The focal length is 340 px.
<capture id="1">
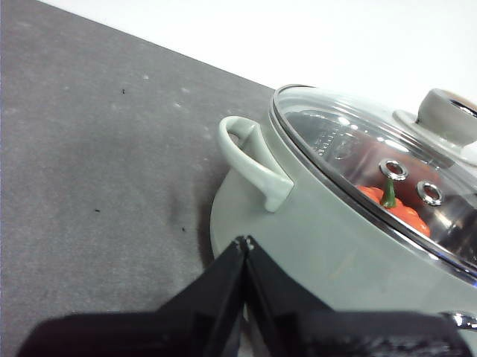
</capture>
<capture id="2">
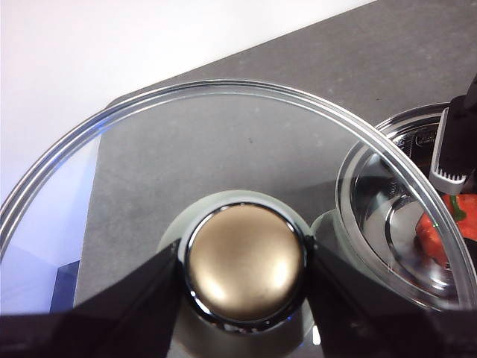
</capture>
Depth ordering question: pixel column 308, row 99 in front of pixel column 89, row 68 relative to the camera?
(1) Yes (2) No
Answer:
1
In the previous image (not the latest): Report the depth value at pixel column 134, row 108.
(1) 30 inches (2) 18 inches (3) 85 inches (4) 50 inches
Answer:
2
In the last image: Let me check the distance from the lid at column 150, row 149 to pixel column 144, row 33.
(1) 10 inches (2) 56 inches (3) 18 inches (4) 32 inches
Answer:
1
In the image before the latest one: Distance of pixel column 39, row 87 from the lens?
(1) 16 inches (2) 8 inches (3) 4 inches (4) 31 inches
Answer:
1
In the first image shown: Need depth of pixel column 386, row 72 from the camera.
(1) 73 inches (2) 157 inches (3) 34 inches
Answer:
3
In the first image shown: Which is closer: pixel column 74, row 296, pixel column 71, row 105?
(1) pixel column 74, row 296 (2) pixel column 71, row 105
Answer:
1
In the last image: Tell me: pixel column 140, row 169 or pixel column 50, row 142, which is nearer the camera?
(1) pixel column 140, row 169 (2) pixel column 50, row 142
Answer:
1
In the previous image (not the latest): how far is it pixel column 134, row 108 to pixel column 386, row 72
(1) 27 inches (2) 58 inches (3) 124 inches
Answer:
1
